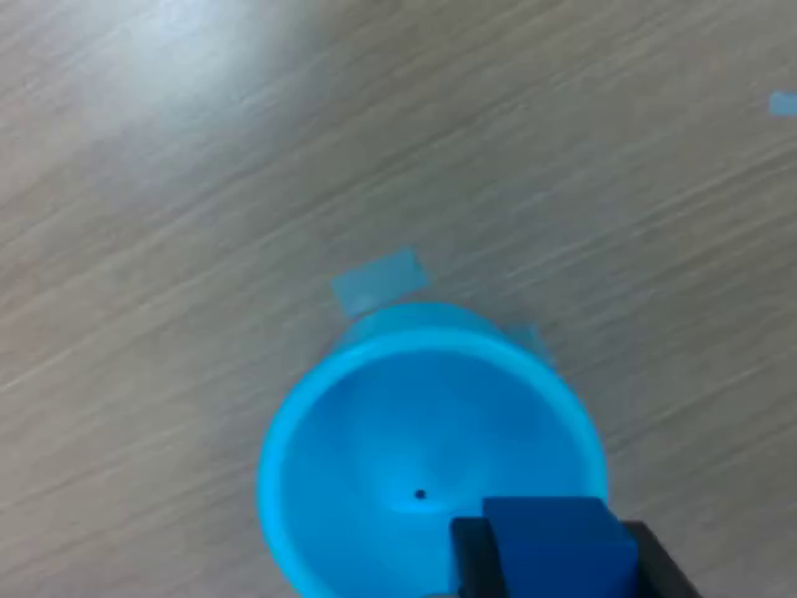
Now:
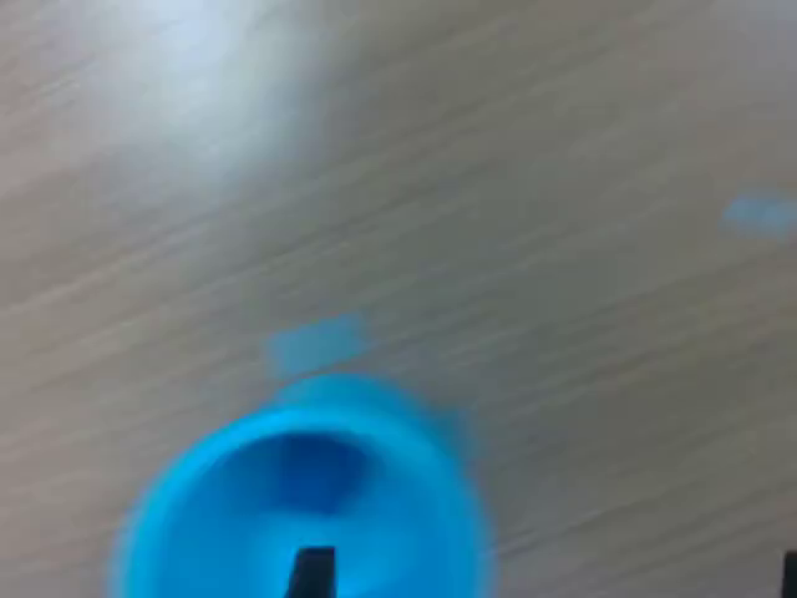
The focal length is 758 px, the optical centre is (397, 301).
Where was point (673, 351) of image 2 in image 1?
[741, 241]
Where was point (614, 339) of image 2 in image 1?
[682, 236]
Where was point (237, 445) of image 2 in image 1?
[341, 376]
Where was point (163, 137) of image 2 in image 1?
[211, 87]
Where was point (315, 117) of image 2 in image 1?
[360, 47]
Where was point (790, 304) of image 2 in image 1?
out of view
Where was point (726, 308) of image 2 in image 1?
[791, 191]
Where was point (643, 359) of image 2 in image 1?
[712, 252]
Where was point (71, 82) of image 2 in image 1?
[112, 42]
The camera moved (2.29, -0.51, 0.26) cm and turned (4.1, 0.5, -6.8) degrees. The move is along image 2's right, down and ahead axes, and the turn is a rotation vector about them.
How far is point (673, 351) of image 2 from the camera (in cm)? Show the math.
In image 1: (741, 241)
Lens distortion: small
Corrected for the turn = (741, 241) rotated by (-4.1, -0.5, 6.8) degrees = (734, 336)
Parallax in x = 734 - 673 = 61 px
Pixels from centre = 734 - 397 = 337 px
Depth = (focal length · move right - pixels from centre · move ahead) / parallax = (758 · 2.29 - 337 · 0.26) / 61 = (1735.82 - 87.62) / 61 = 1648.2 / 61 = 27.0 cm
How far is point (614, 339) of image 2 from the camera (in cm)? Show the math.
In image 1: (682, 236)
Lens distortion: small
Corrected for the turn = (682, 236) rotated by (-4.1, -0.5, 6.8) degrees = (676, 324)
Parallax in x = 676 - 614 = 62 px
Pixels from centre = 676 - 397 = 279 px
Depth = (focal length · move right - pixels from centre · move ahead) / parallax = (758 · 2.29 - 279 · 0.26) / 62 = (1735.82 - 72.54) / 62 = 1663.28 / 62 = 26.8 cm
